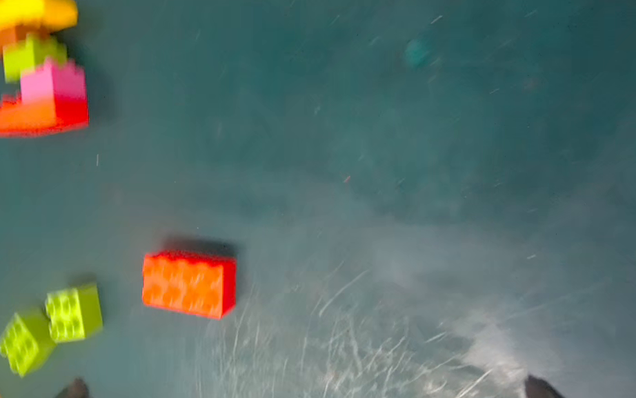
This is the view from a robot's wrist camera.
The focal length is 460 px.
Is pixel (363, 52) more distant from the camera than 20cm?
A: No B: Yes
B
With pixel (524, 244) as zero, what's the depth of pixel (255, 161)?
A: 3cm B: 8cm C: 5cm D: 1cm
C
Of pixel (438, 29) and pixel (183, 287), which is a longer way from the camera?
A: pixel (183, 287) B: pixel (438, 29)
A
